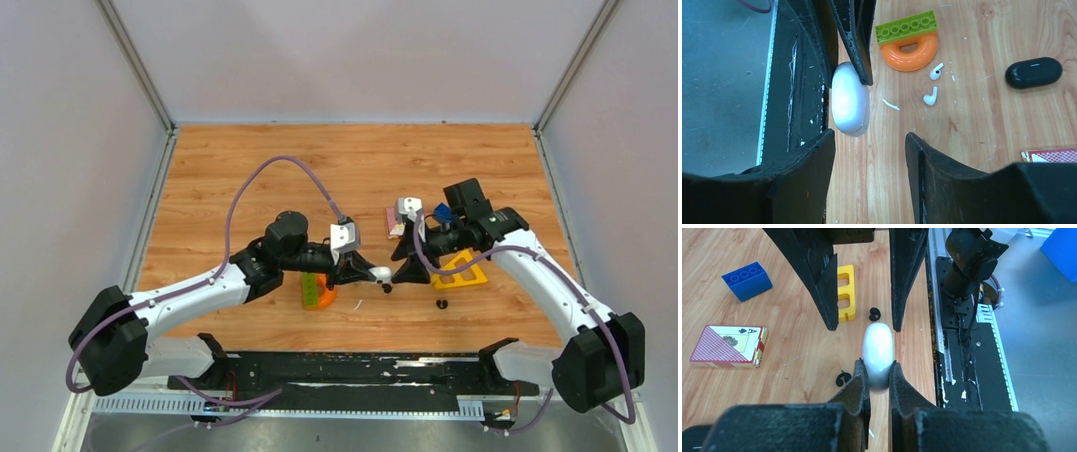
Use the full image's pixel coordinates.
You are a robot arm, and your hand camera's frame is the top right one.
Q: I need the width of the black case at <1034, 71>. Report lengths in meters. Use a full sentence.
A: To fit around the black case at <1034, 71>, the fingers should spread 0.038 m.
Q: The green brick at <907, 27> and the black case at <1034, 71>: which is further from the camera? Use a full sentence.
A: Of the green brick at <907, 27> and the black case at <1034, 71>, the more remote from the camera is the green brick.
